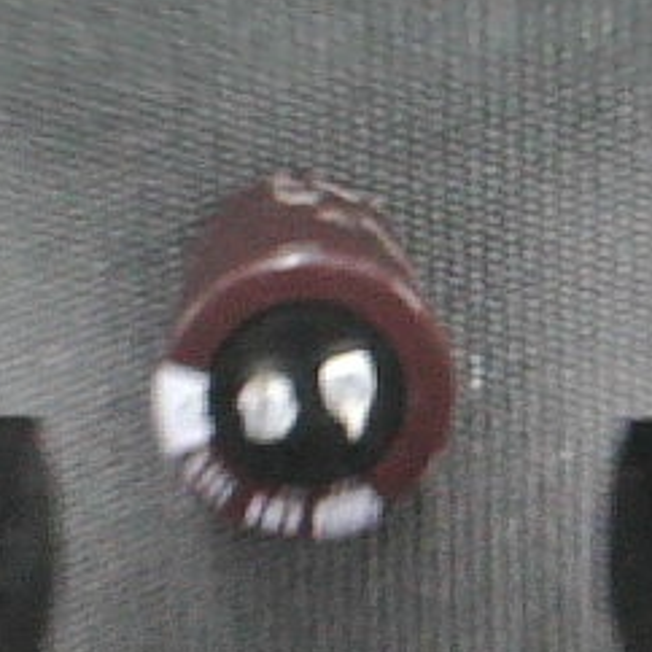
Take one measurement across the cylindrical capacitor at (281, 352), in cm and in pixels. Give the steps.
Actual size ≈ 2.6 cm
Edges: (176, 321), (450, 402)
Size in the image = √((450 - 176)² + (402 - 321)²) = 286 px
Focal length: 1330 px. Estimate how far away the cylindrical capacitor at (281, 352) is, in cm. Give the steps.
Depth = focal length · actual size / size in the image = 1330 · 2.6 / 286 = 12.1 cm
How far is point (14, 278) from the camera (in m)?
0.168
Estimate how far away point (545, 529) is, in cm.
17.9
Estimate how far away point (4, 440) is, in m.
0.102
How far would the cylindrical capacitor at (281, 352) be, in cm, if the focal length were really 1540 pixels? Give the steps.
Depth = focal length · actual size / size in the image = 1540 · 2.6 / 286 = 14.0 cm
